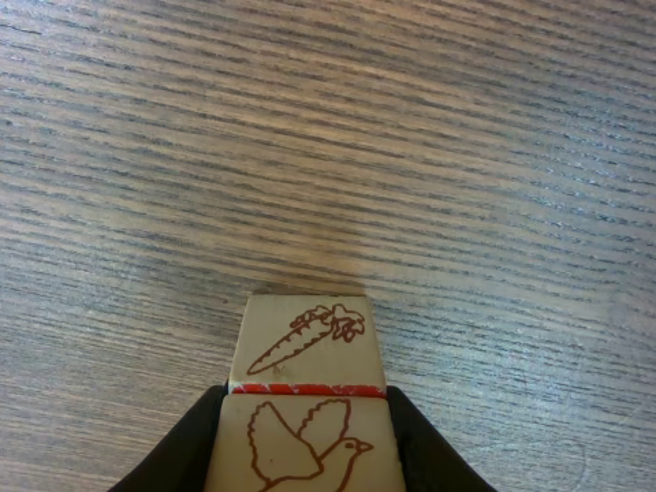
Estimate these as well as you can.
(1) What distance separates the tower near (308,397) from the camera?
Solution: about 7.8 cm
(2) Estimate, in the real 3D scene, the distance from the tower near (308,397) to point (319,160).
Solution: about 4.7 cm
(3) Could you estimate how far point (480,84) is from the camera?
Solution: about 8.8 cm
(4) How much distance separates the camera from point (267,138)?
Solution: about 9.2 cm
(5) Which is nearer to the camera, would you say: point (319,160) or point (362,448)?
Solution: point (362,448)
